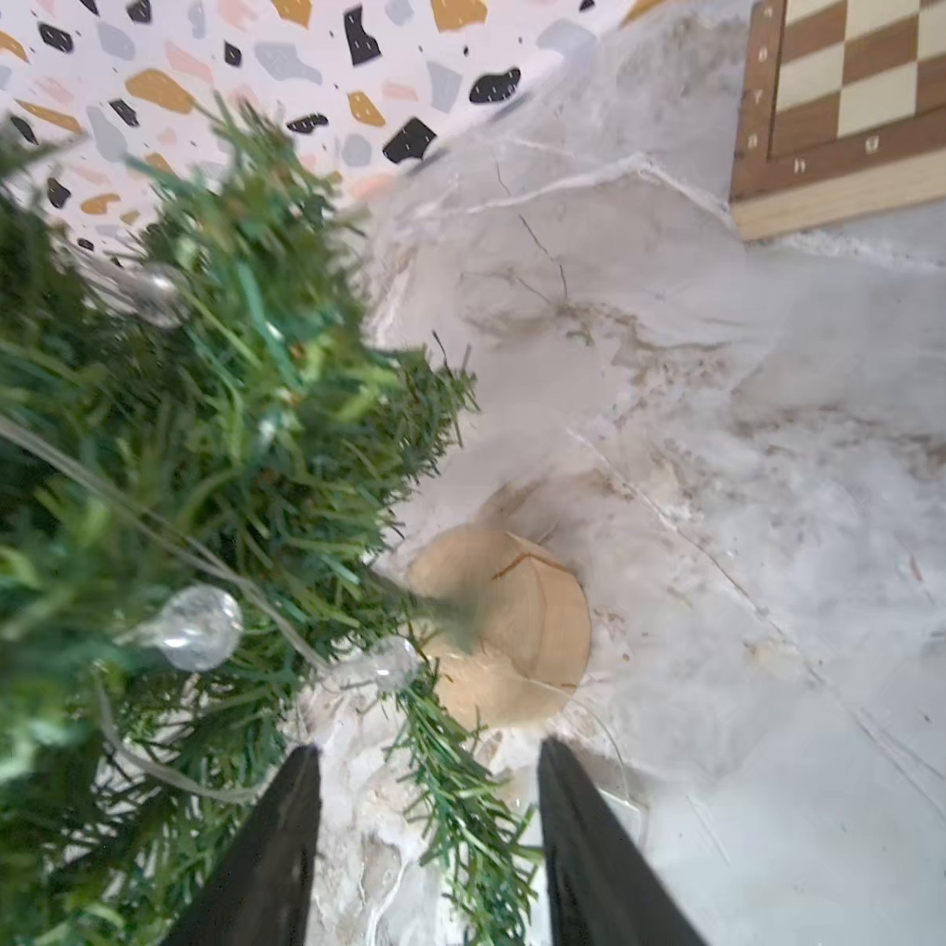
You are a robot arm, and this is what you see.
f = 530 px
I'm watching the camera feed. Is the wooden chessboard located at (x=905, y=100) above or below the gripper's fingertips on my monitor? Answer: above
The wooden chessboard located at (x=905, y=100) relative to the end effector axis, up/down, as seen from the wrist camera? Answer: 11.8 cm up
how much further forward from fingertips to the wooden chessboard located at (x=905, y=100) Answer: 20.3 cm
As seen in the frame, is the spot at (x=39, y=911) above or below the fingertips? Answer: below
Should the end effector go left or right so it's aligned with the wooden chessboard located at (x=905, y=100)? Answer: right
